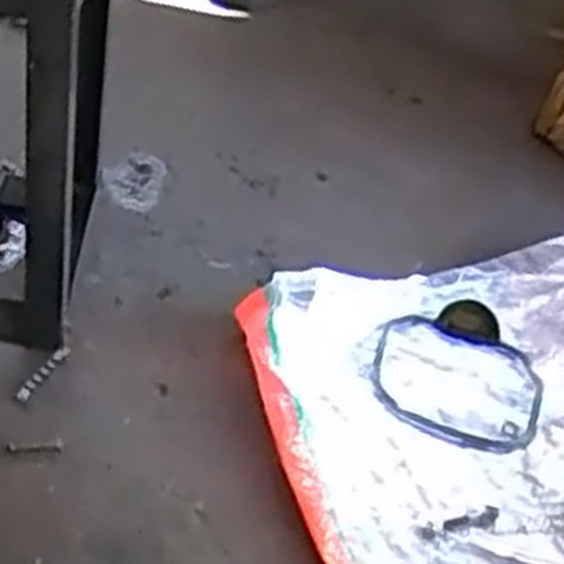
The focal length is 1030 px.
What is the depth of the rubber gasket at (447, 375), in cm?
78.6
